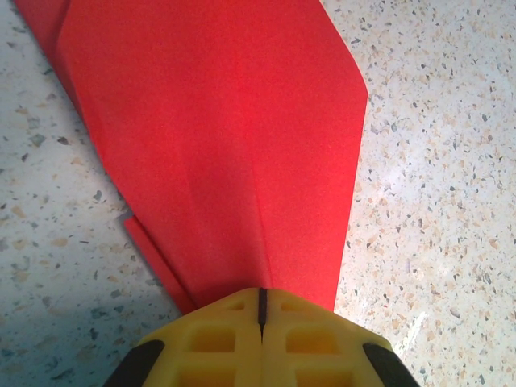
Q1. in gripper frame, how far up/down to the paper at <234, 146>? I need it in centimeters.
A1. It's 4.1 centimeters up in the gripper's frame.

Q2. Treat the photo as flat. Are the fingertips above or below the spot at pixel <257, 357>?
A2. In the photo, the fingertips are above the spot at pixel <257, 357>.

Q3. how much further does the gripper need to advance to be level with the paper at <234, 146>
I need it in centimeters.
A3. About 2.6 centimeters along the axis.

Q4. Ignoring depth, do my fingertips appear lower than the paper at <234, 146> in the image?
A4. Yes.

